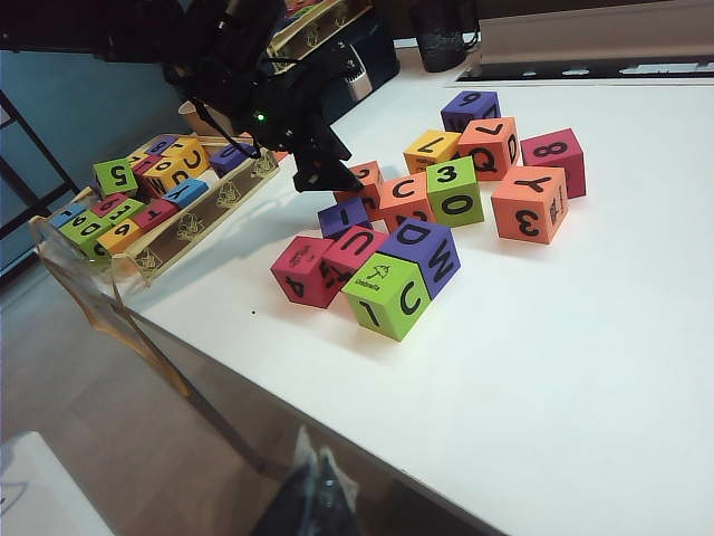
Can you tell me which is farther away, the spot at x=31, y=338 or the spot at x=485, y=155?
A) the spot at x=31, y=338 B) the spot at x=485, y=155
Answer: A
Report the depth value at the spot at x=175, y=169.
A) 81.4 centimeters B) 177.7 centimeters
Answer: A
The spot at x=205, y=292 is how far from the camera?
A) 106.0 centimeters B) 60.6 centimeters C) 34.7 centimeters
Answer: B
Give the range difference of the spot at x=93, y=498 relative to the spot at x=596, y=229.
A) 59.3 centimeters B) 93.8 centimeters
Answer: B
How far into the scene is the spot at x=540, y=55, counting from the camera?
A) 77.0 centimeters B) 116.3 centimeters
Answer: A
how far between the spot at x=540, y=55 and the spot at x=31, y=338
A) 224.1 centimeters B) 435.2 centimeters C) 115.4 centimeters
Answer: A
